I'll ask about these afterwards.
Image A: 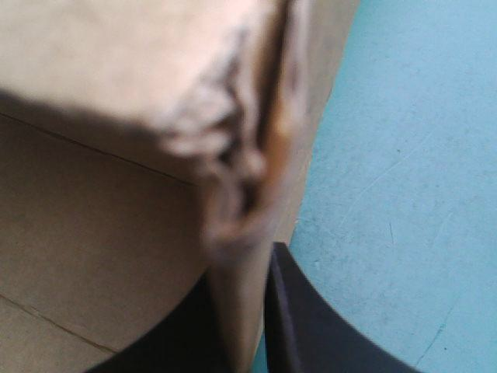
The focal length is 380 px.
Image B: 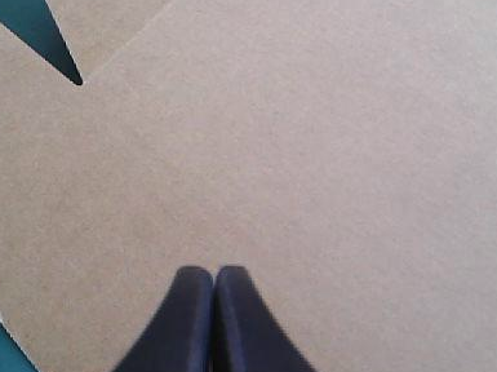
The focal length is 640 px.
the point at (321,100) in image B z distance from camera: 29.5 cm
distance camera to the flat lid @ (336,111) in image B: 29.2 cm
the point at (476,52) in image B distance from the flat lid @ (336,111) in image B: 6.6 cm
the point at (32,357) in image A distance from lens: 19.9 cm
